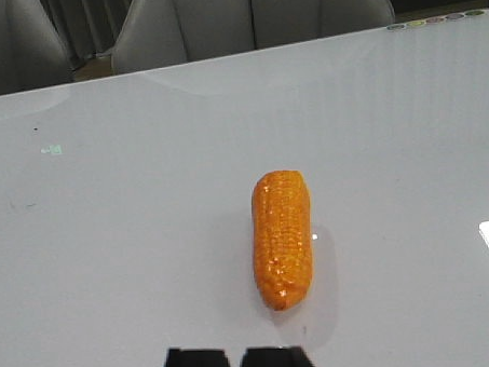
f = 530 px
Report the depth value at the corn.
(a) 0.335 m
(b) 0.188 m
(a) 0.335 m

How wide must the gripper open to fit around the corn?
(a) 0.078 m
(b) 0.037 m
(b) 0.037 m

